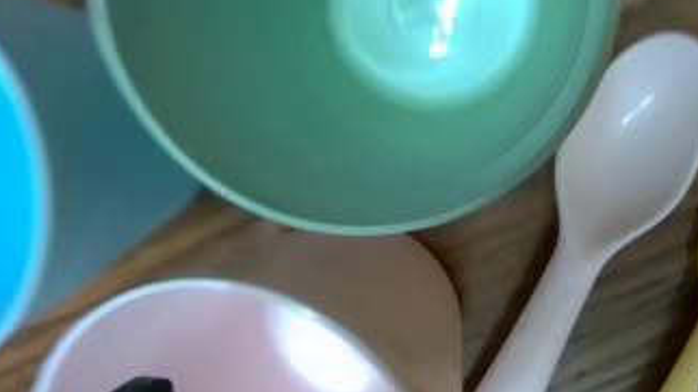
pixel <657, 325> camera range (metres): 0.180
lens-to-pixel <269, 148> distance (metres): 0.126
distance pixel <657, 325> to pixel <445, 72> (metres): 0.087
which farther pixel <445, 72> vs pixel <681, 66>: pixel <445, 72>
